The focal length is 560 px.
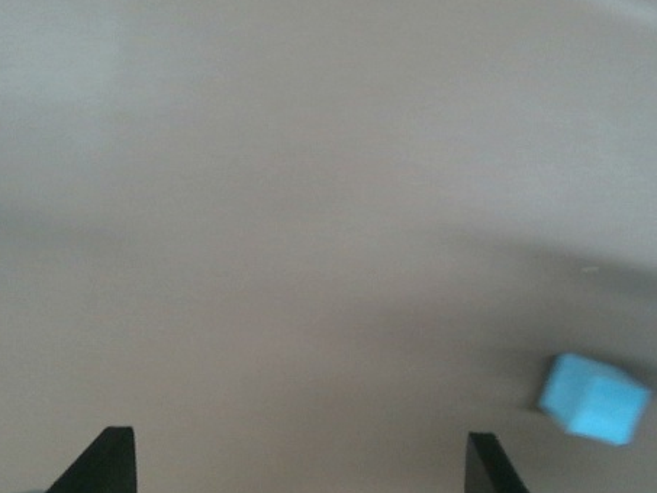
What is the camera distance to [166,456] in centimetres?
56.5

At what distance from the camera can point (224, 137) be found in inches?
20.31

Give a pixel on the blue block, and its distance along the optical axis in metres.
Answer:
[593,398], 0.524 metres

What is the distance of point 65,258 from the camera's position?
0.526 m

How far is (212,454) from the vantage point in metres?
0.567

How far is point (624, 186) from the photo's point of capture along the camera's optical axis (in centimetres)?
54.2

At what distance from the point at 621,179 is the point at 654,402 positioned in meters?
0.244

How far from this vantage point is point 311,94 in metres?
0.514

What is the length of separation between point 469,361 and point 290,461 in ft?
0.685

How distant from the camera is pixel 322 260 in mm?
540

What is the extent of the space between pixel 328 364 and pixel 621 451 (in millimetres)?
333

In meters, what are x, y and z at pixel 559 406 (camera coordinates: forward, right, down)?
(0.556, 0.231, 0.161)

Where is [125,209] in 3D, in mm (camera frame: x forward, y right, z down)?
(522, -188, -34)

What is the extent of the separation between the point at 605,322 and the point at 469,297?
0.487 feet

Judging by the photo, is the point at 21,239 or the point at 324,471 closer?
the point at 21,239

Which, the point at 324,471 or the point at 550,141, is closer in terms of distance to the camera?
the point at 550,141

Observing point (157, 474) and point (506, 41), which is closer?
point (506, 41)

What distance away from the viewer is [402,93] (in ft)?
1.697
